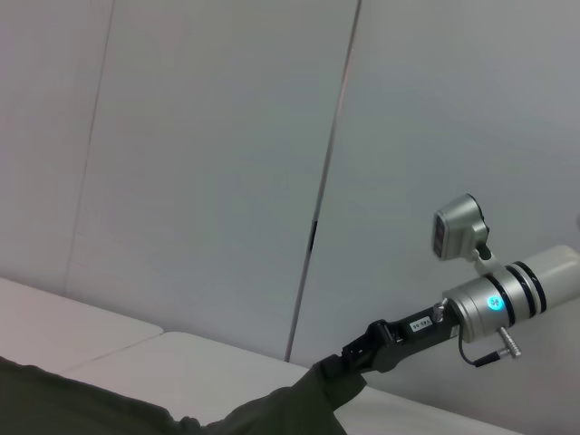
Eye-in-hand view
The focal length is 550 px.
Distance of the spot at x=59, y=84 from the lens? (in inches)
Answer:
The z-distance from the camera to the spot at x=59, y=84 is 35.8 inches.
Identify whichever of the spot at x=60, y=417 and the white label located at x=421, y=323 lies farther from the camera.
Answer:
Of the spot at x=60, y=417 and the white label located at x=421, y=323, the one farther from the camera is the white label located at x=421, y=323.
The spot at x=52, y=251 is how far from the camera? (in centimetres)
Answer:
The spot at x=52, y=251 has a depth from the camera of 91.7 centimetres.
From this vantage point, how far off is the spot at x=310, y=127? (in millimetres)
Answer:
Relative to the camera, the spot at x=310, y=127 sits at a depth of 787 millimetres.
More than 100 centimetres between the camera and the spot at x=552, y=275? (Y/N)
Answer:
N
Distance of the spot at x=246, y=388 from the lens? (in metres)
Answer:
Along the camera's viewing axis, the spot at x=246, y=388 is 0.661 metres out.
